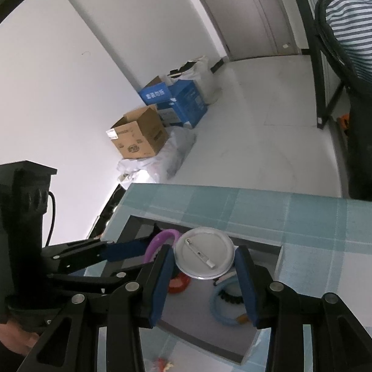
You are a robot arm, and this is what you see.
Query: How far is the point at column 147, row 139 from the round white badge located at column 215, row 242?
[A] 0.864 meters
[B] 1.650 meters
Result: [A] 0.864 meters
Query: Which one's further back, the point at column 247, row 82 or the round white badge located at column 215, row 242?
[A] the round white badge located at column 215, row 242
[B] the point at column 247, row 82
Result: [B] the point at column 247, row 82
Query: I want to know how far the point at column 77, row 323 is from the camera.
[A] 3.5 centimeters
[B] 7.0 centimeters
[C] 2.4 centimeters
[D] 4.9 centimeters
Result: [D] 4.9 centimeters
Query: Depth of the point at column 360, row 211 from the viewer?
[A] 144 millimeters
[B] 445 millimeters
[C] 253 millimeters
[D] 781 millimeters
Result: [A] 144 millimeters
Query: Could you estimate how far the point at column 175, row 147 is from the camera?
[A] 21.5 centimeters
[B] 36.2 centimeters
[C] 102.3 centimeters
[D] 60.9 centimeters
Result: [C] 102.3 centimeters
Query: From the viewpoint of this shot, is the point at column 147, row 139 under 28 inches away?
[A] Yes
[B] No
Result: [B] No
